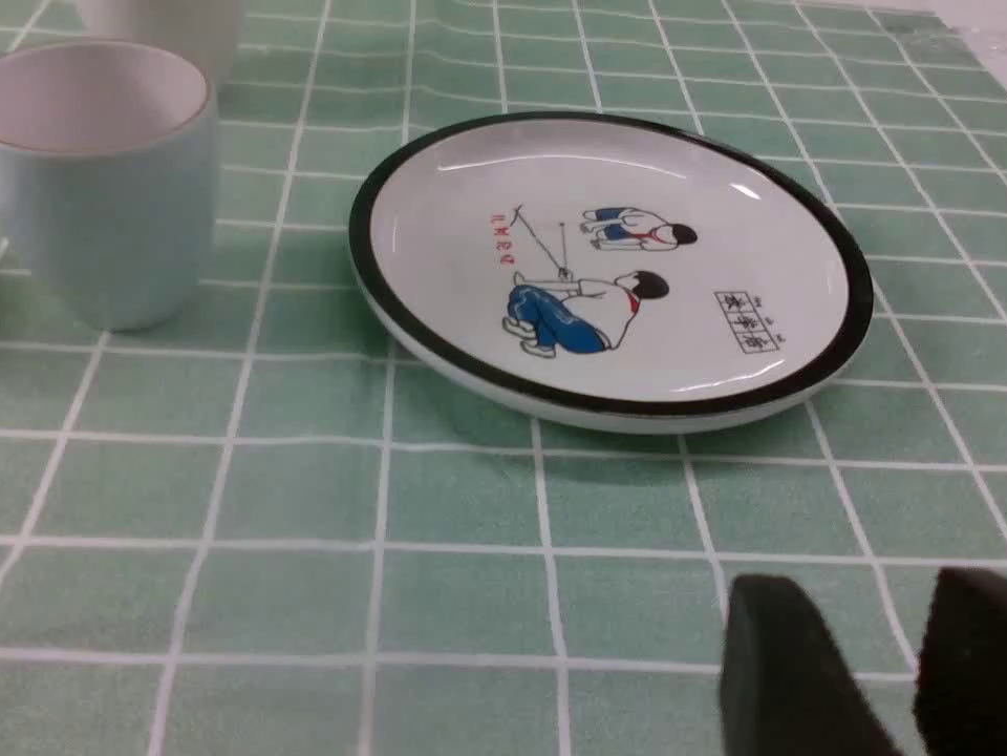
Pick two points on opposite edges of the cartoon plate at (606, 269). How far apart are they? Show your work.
True size ~ 18.8 cm
Edges: (349, 224), (869, 322)
Size in the image = sqrt((869 - 349)**2 + (322 - 224)**2) = 529 px
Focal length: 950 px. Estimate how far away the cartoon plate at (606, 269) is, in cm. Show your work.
Depth = focal length * true size / size in the image = 950 * 18.8 / 529 = 33.8 cm
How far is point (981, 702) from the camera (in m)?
0.10
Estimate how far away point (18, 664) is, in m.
0.23
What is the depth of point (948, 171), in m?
0.47
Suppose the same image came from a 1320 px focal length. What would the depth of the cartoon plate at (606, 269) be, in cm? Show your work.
Depth = focal length * true size / size in the image = 1320 * 18.8 / 529 = 46.9 cm
